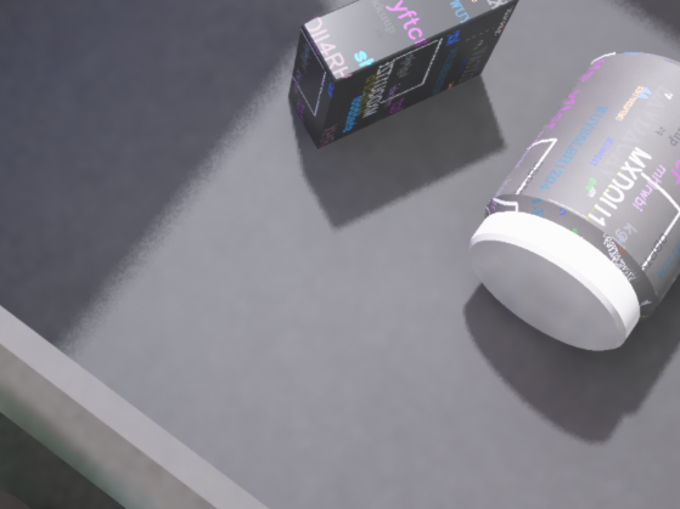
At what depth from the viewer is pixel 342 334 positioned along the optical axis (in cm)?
54.4

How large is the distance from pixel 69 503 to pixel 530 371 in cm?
20.4

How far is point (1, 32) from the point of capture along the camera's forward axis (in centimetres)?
56.8

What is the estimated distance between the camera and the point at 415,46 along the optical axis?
20.14 inches

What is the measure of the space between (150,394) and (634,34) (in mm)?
287

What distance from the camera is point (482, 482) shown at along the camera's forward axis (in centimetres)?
53.2

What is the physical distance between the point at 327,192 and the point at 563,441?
0.492 feet

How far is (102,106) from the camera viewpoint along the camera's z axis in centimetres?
56.3

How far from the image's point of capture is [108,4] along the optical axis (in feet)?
1.899

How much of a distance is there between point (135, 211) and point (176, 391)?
83mm

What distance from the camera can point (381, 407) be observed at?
536mm

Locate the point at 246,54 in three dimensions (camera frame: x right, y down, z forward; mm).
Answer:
(-43, -93, 579)

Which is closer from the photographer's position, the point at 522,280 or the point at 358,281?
the point at 522,280

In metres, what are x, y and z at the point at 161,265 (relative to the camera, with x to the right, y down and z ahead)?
(-0.078, 0.005, 0.544)

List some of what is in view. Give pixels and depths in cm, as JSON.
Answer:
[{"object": "jar", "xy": [611, 198], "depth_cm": 49.0}, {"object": "box", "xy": [399, 45], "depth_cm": 51.0}]

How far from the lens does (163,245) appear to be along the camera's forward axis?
54.6cm
